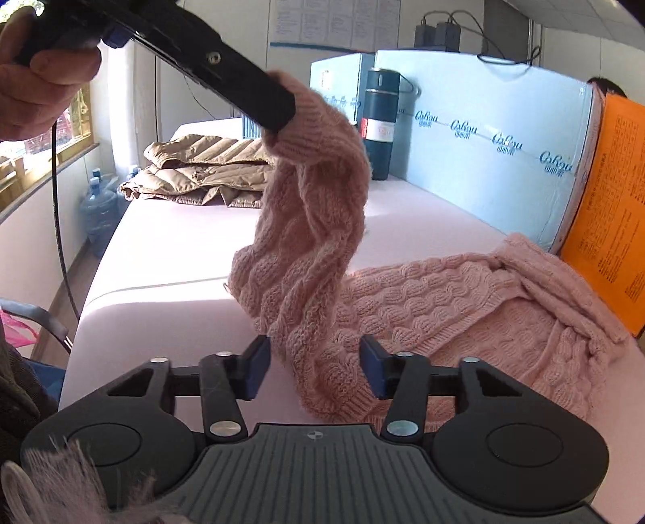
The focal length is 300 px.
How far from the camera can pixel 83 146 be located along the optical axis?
163.4 cm

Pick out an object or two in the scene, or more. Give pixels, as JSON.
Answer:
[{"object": "tan quilted jacket", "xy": [202, 169]}, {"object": "sleeve", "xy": [311, 226]}]

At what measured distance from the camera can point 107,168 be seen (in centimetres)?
183.0

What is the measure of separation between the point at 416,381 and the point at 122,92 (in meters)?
2.104

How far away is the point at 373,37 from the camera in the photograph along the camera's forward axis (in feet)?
7.041

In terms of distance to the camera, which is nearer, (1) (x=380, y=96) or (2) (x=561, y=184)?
(2) (x=561, y=184)

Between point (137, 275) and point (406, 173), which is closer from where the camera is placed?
point (137, 275)

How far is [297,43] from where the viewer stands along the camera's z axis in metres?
2.009

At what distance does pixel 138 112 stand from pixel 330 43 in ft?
5.557

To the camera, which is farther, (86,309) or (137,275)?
(137,275)

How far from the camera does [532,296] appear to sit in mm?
262

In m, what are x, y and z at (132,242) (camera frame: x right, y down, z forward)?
(-0.221, -0.032, 0.326)

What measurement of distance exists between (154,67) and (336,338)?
2.092 metres

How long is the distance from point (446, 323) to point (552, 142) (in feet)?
1.090

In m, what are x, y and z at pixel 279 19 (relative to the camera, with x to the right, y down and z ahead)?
(-0.257, -2.026, 1.835)

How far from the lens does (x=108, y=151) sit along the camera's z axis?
1790 millimetres

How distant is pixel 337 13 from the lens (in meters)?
1.929

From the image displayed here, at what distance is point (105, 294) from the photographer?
0.801 feet
